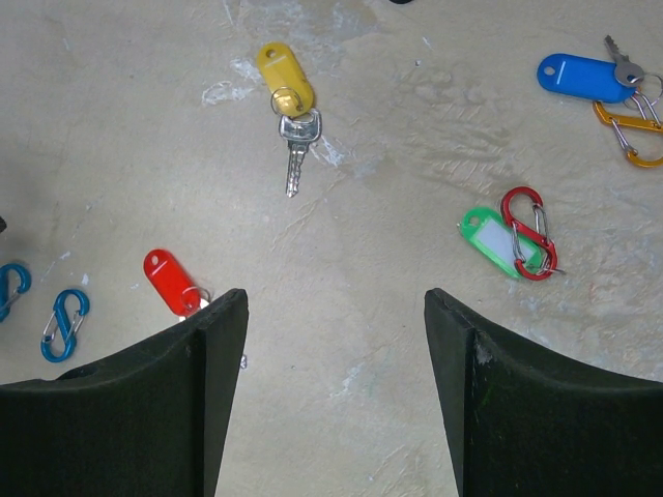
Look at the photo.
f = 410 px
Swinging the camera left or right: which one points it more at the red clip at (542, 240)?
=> Right.
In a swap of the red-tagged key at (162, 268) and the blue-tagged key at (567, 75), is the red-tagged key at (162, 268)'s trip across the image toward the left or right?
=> Right.
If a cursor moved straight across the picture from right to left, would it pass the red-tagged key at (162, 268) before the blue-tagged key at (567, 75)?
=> No.
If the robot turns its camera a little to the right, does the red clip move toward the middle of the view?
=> Yes.
